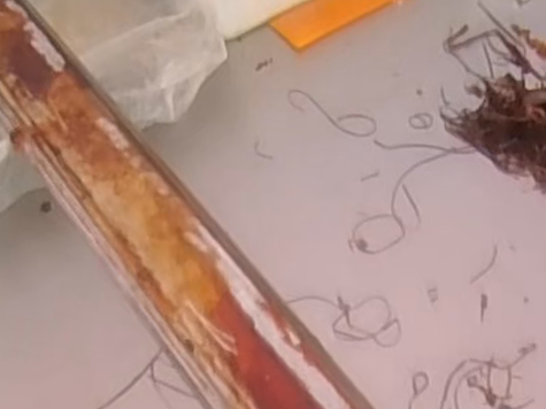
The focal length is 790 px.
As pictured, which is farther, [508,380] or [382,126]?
[382,126]

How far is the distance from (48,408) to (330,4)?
52.6 centimetres

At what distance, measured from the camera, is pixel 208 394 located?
0.998 ft

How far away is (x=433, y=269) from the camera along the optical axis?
29.47 inches

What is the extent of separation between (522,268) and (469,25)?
30.3 centimetres

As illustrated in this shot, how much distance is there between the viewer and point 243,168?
827 mm

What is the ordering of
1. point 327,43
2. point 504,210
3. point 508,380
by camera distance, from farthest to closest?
point 327,43 > point 504,210 > point 508,380

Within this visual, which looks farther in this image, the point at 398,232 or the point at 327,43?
the point at 327,43

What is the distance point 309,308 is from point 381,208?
12.6 centimetres

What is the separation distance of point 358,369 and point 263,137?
0.887ft

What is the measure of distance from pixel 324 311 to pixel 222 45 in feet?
1.039

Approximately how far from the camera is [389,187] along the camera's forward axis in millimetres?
798

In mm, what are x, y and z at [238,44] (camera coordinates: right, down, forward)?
(-39, -186, 914)

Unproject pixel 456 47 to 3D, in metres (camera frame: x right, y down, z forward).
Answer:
(0.208, -0.177, 0.869)

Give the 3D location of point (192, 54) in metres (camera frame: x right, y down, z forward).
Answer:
(-0.081, -0.155, 0.816)

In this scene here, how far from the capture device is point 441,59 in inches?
34.05

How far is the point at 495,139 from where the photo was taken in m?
0.797

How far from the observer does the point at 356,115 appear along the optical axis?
0.848 metres

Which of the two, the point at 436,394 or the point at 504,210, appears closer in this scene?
the point at 436,394

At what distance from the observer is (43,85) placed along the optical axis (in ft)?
1.322

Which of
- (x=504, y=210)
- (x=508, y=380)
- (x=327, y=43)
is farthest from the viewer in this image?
(x=327, y=43)

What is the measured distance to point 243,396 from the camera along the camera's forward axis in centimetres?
31.0

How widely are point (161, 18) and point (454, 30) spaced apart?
12.96 inches
